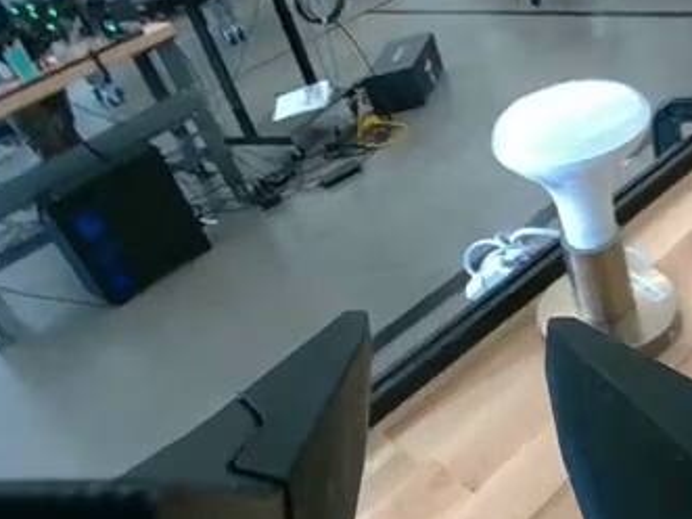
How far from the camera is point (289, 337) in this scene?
2.144m

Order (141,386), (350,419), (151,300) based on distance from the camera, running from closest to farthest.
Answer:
1. (350,419)
2. (141,386)
3. (151,300)

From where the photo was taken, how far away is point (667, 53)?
276.2 cm

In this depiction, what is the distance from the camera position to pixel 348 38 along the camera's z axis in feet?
13.906

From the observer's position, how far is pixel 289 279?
7.973 feet

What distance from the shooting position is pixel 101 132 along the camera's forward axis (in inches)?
108.00

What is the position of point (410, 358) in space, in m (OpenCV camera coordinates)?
(0.049, 0.073, 0.502)

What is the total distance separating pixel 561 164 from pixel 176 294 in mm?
2403

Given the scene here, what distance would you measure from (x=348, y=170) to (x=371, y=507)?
8.466 ft

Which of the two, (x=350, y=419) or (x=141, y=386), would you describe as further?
(x=141, y=386)

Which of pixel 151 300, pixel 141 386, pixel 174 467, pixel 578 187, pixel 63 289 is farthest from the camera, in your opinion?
pixel 63 289

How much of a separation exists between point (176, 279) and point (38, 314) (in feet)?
2.107

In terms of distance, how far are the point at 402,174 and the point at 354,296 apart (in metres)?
0.769

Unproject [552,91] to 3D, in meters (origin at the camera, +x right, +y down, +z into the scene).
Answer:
(0.130, -0.106, 0.413)

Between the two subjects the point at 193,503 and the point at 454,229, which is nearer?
the point at 193,503

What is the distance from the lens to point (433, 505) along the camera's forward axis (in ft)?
1.349

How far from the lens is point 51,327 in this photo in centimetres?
277.9

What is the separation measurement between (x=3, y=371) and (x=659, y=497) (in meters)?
2.881

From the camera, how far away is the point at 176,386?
7.055 feet

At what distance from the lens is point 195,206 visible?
3.046 metres

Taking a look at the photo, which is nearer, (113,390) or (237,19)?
(113,390)

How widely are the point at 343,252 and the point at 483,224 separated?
0.514 metres

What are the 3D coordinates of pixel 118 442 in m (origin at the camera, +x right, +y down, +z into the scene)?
(-0.650, 0.523, 2.024)
